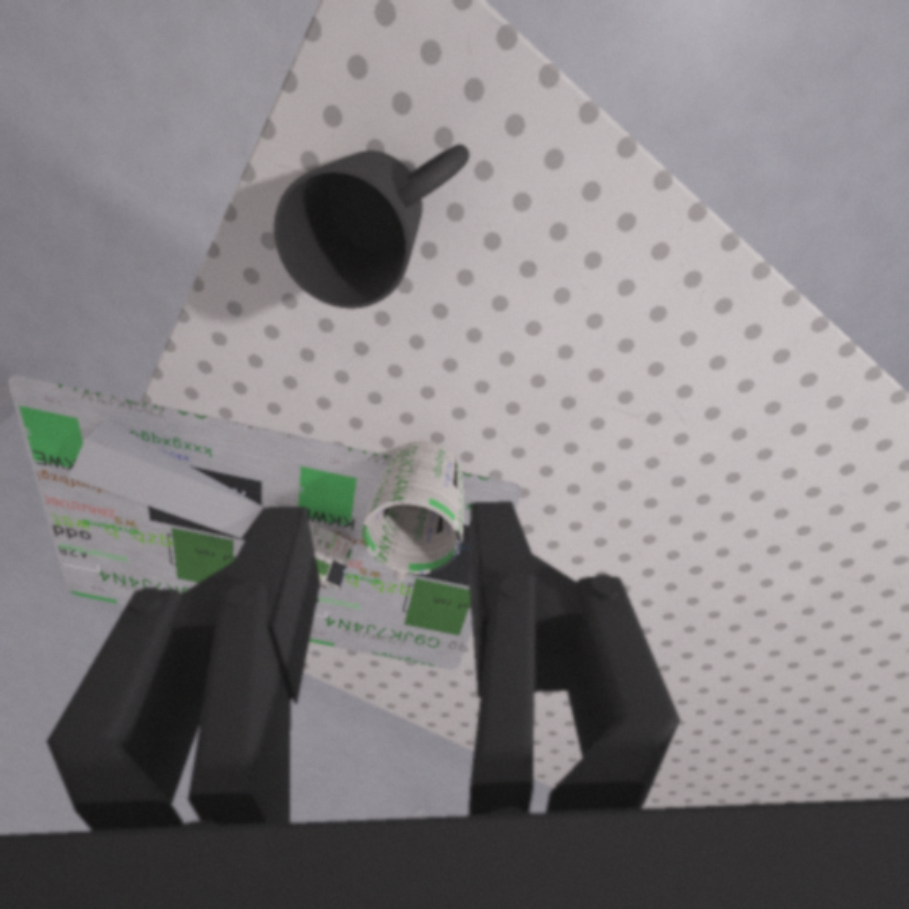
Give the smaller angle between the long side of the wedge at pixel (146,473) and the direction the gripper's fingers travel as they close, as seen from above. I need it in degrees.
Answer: 37
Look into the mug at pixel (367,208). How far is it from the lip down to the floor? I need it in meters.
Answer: 0.081
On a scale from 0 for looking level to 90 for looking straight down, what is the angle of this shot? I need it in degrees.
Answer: 54
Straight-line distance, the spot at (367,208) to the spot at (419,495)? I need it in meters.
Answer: 0.189
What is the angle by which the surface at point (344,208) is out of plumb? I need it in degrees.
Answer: 90
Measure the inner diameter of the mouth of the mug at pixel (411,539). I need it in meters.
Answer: 0.066
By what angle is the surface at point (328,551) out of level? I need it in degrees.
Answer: 90
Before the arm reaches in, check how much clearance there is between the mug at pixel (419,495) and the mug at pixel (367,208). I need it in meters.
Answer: 0.138
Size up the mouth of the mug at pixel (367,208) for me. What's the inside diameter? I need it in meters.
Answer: 0.066
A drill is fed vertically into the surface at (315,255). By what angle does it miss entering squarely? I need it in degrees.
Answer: 87
